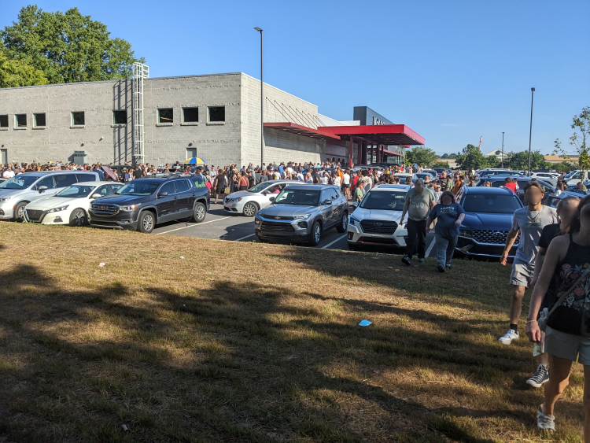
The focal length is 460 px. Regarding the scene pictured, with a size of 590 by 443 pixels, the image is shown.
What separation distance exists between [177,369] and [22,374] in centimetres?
134

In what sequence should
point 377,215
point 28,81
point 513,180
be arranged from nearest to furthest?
point 377,215, point 513,180, point 28,81

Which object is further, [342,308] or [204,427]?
[342,308]

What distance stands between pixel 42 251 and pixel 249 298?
5609mm

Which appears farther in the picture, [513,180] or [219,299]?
[513,180]

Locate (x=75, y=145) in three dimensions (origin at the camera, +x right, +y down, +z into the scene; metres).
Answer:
(-16.98, -5.85, 35.53)

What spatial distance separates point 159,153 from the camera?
32969 millimetres

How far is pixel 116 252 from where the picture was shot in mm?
9750

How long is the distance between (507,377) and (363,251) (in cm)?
747

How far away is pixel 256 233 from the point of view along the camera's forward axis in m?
12.5

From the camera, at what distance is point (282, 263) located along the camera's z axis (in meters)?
9.05

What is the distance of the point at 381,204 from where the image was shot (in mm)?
12258

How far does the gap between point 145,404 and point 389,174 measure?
2165 centimetres

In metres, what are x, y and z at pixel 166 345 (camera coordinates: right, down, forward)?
(-1.34, 1.28, 4.77)

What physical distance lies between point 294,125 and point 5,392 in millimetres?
29667

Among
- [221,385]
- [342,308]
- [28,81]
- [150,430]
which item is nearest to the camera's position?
[150,430]

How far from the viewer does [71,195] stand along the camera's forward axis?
14945 mm

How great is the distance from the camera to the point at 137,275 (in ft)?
25.4

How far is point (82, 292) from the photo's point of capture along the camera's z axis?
21.7 feet

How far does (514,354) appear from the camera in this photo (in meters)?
4.75

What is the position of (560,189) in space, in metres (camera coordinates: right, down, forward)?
(9.35, -1.14, 16.14)

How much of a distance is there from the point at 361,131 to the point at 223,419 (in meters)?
39.3
